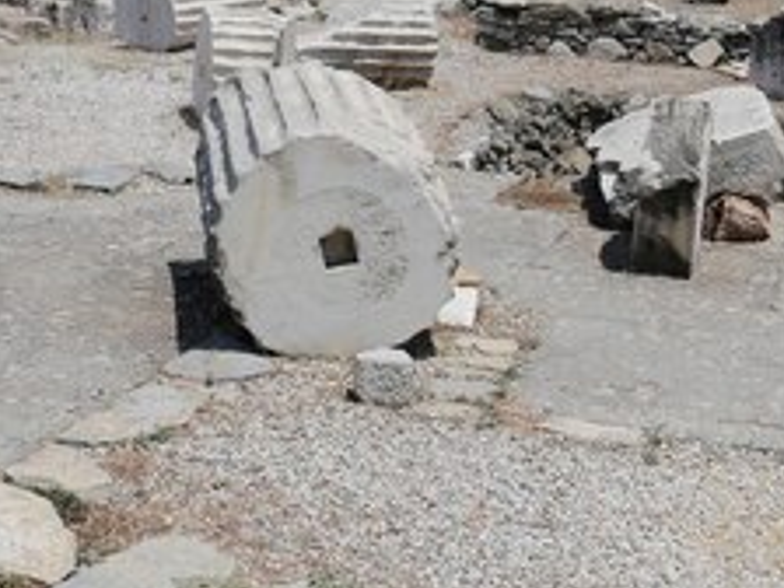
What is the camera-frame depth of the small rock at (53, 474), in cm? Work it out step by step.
Edges: (7, 466), (113, 493)
Real span across the view ≈ 36.1 cm
Span in pixels = √((113 - 7)² + (493 - 466)²) = 109 px
Focal length ≈ 1790 px
Depth = focal length · real span / span in pixels = 1790 · 36.1 / 109 = 592.8 cm
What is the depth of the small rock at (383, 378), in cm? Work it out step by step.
Edges: (348, 378), (427, 379)
Real span across the view ≈ 29.4 cm
Span in pixels = √((427 - 348)² + (379 - 378)²) = 79 px
Depth = focal length · real span / span in pixels = 1790 · 29.4 / 79 = 666.2 cm
